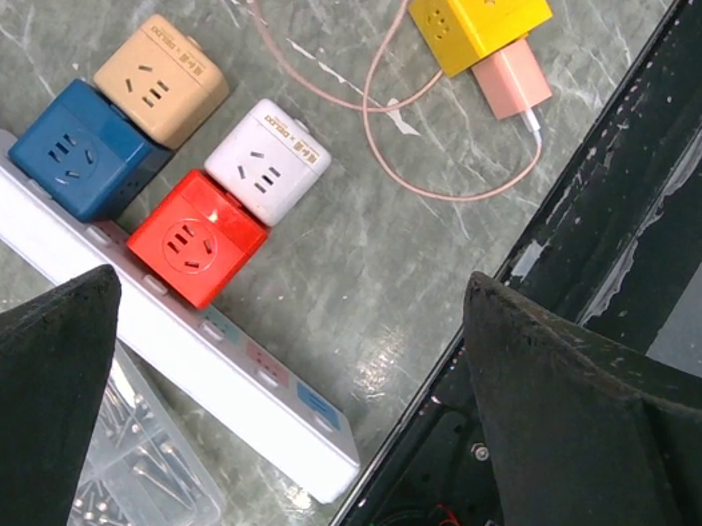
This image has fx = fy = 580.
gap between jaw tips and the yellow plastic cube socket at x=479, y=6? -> 0.272 meters
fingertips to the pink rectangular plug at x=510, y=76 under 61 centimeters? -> yes
